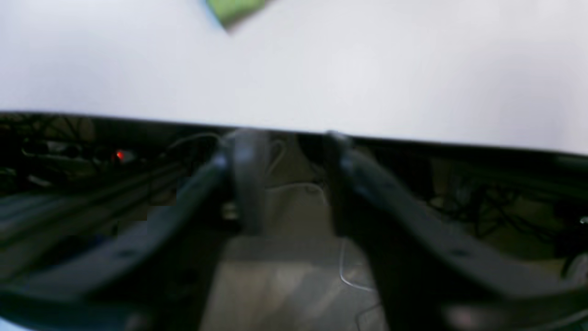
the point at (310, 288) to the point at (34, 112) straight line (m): 1.133
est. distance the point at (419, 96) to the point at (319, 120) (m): 0.077
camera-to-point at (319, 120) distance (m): 0.174
